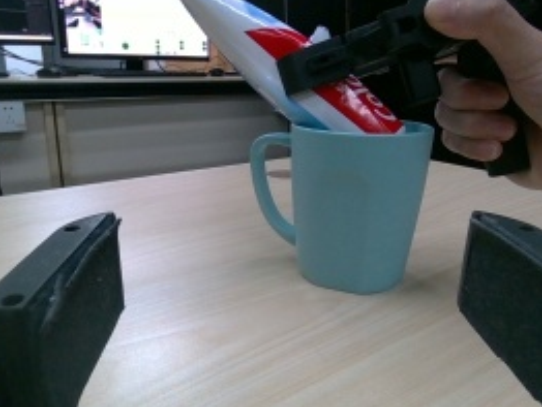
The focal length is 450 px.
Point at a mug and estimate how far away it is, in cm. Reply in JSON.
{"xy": [356, 170], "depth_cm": 25.0}
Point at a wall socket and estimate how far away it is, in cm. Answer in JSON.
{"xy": [1, 114], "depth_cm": 128.0}
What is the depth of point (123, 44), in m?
1.728
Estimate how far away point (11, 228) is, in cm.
38.7
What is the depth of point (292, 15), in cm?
136.3
